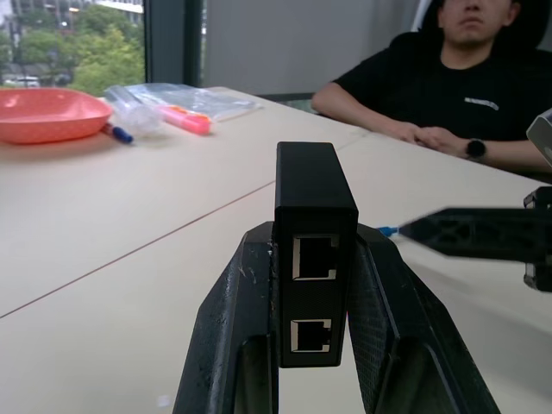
How far is point x=210, y=117 from where the picture was taken in cm?
About 57.6 centimetres.
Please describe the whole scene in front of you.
A pale table holds a reddish basket, some clear plastic packaging and a few small items, with a black gripper gripping a dark object in the foreground. A person in a black T-shirt sits across the table, and greenery shows through a window at the back left.
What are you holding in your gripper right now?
I'm holding a small black box with two square-looking ports on the side facing me.
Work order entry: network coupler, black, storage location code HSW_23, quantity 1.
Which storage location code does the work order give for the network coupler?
HSW_23
Check whether the distance from the camera to the small matte black box near x=312, y=249 exceeds 4.4 centimetres.
Yep.
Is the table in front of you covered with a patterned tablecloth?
No, the tabletop is bare and pale.
Between point x=493, y=230 and point x=438, y=65, which is at greater depth?
Point x=438, y=65.
Could you estimate how far point x=365, y=234 is from the camera in cm?
About 8.3 centimetres.
